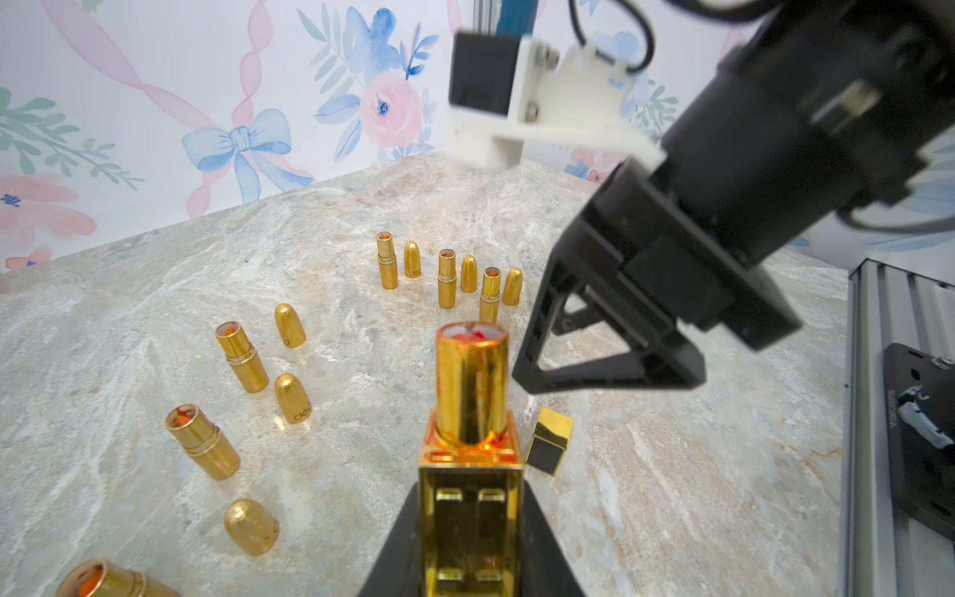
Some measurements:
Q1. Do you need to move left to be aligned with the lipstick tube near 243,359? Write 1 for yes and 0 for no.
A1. 1

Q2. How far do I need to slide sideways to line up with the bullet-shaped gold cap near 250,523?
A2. Left: 12.0 cm.

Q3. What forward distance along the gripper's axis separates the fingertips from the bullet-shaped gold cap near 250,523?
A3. 4.9 cm.

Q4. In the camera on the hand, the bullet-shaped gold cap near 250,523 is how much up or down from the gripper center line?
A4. Down: 9.5 cm.

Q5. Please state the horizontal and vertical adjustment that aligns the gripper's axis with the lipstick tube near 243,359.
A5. Left: 17.3 cm and down: 6.4 cm.

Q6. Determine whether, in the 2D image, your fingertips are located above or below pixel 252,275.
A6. Below.

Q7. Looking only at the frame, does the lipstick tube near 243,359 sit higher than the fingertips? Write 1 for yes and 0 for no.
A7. 1.

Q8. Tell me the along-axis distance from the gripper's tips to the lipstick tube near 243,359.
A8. 14.7 cm.

